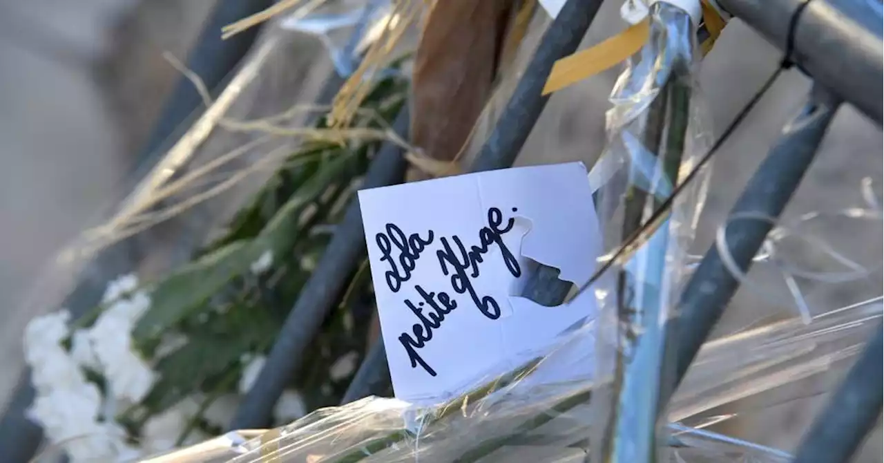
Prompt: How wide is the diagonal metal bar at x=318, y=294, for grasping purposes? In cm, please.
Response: The diagonal metal bar at x=318, y=294 has a width of 1.8 centimeters.

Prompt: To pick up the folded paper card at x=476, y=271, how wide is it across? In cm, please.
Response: The physical width of the folded paper card at x=476, y=271 comes out to 11.2 centimeters.

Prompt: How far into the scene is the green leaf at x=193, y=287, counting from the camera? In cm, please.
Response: The distance between the lens and the green leaf at x=193, y=287 is 62.8 centimeters.

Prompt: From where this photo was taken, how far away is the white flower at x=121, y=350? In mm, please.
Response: The camera is separated from the white flower at x=121, y=350 by 621 millimeters.

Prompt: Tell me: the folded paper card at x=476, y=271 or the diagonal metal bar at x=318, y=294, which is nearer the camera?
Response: Comparing the folded paper card at x=476, y=271 and the diagonal metal bar at x=318, y=294, the smaller distance from the camera belongs to the folded paper card.

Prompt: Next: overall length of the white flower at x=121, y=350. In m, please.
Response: Judging from the image, the white flower at x=121, y=350 is about 0.058 meters long.

